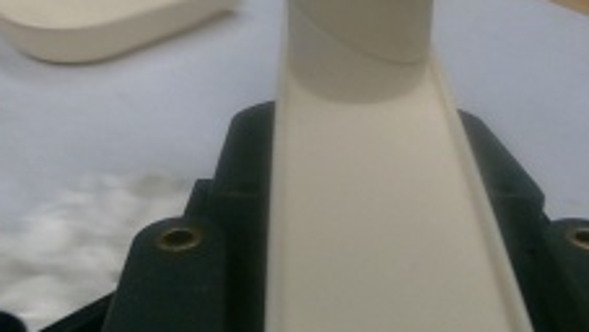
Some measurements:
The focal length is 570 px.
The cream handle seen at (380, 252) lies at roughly 8 centimeters from the camera.
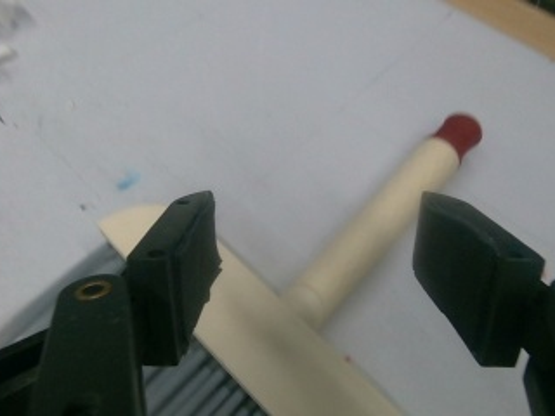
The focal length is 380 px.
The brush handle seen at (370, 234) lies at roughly 18 centimeters from the camera.
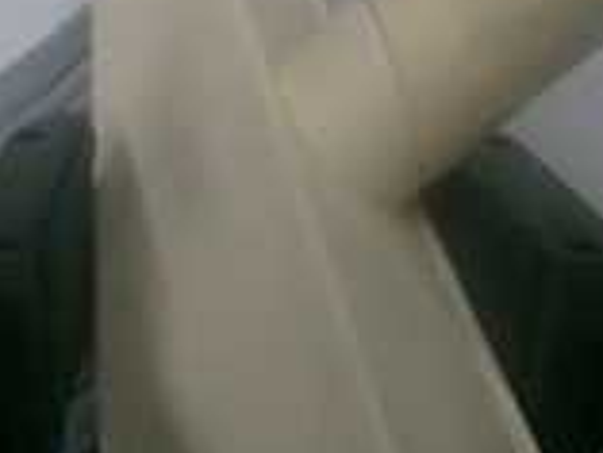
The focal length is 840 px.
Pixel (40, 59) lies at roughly 16 centimeters from the camera.
